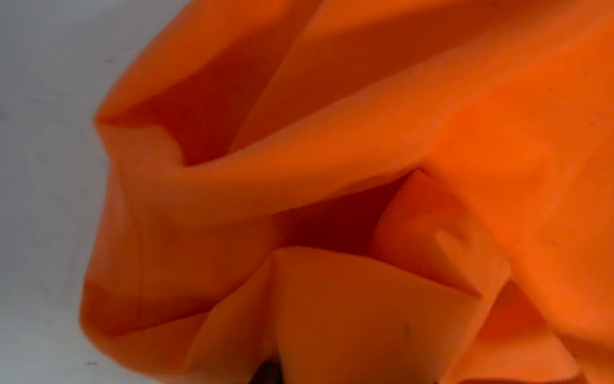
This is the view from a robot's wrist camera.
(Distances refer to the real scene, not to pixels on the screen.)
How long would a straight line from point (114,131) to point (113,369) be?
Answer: Approximately 2.7 inches.
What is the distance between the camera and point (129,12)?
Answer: Approximately 3.9 inches.
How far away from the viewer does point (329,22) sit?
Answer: Approximately 3.5 inches.
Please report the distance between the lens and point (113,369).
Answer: Approximately 4.4 inches.
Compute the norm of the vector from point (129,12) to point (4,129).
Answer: Approximately 1.8 inches.
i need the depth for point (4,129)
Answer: Approximately 4.0 inches.
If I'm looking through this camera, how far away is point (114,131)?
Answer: Approximately 3.9 inches.
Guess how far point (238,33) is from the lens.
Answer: Approximately 3.7 inches.
